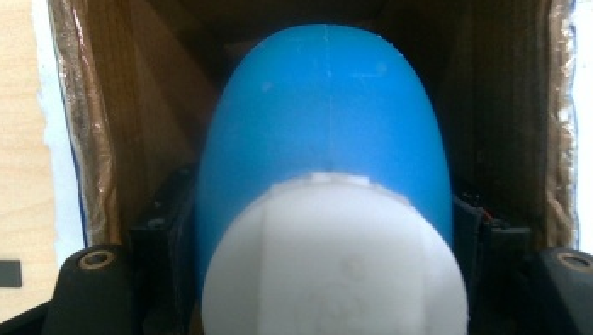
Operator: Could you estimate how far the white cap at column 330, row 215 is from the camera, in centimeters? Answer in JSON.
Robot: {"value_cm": 6.0}
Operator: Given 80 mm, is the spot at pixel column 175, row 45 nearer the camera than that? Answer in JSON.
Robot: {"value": false}
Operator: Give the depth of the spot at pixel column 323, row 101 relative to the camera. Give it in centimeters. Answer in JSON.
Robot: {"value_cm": 7.0}
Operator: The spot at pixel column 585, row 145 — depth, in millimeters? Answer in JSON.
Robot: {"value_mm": 236}
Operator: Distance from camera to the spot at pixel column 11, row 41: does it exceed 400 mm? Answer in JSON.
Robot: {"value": false}
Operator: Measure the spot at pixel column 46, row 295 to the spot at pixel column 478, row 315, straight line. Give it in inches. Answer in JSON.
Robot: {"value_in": 12.0}
